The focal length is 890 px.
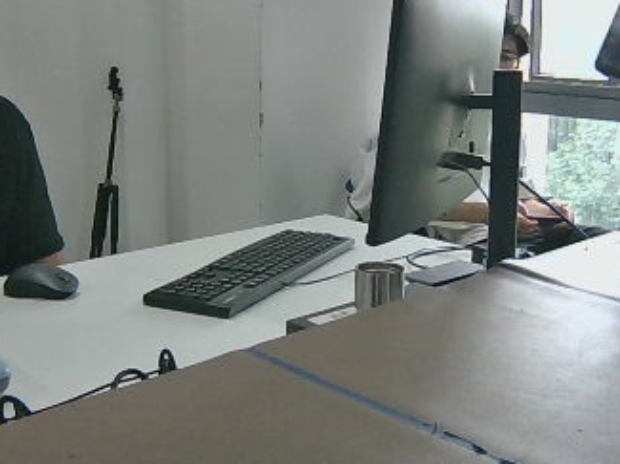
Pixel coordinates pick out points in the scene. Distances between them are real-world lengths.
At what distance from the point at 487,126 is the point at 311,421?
32.19 inches

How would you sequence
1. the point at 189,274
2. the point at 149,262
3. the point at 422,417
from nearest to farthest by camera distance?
the point at 422,417, the point at 189,274, the point at 149,262

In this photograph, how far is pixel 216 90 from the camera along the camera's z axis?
2.56m

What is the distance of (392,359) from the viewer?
2.596 feet

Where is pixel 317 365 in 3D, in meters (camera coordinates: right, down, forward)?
(0.007, 0.117, 0.775)

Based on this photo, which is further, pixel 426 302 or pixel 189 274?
pixel 189 274

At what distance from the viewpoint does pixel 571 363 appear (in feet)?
2.57

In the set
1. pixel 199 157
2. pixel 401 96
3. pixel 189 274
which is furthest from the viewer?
pixel 199 157

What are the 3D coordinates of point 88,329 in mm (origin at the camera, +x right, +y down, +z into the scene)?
(-282, 125, 1150)

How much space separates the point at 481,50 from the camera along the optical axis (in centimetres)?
130.8

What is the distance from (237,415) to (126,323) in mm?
533

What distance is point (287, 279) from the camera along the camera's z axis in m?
1.35

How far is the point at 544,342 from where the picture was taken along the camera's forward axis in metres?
0.84

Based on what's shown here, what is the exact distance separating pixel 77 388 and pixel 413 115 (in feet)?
1.63

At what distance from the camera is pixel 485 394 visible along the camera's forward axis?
0.72m

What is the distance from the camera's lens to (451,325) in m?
0.89

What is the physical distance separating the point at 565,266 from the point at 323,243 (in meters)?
0.53

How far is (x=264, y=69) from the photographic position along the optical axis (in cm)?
244.6

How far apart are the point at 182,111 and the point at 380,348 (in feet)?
6.44

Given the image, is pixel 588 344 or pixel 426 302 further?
pixel 426 302

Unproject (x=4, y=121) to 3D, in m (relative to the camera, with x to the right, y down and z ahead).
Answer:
(-0.510, -0.185, 1.518)

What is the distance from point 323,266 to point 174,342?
40.7 cm

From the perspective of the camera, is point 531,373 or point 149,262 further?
point 149,262
